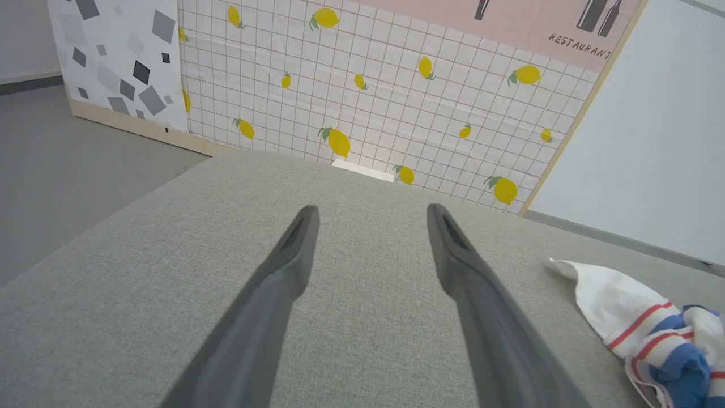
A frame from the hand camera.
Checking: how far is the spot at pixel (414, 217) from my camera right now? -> 35.4 cm.
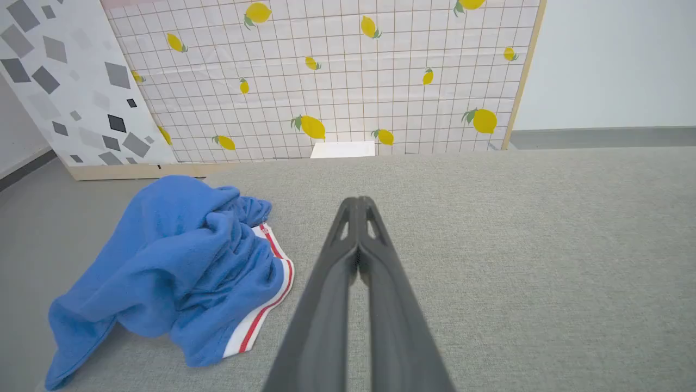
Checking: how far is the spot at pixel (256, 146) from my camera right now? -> 94.4 cm.
